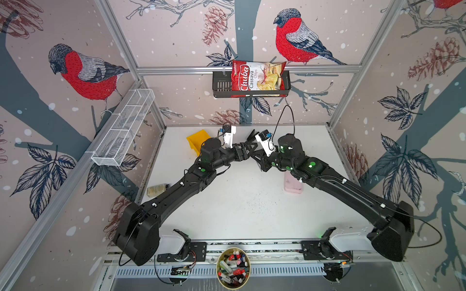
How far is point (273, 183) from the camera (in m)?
0.949
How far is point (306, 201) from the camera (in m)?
0.887
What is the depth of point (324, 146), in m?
1.117
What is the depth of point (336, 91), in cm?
107.3
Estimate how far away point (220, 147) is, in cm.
59.5
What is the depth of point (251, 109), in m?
1.190
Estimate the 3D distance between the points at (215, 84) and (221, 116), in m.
0.301
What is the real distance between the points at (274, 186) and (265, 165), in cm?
34.4
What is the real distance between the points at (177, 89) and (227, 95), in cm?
34.0
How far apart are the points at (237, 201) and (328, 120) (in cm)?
86.3
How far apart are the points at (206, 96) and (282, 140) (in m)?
0.689
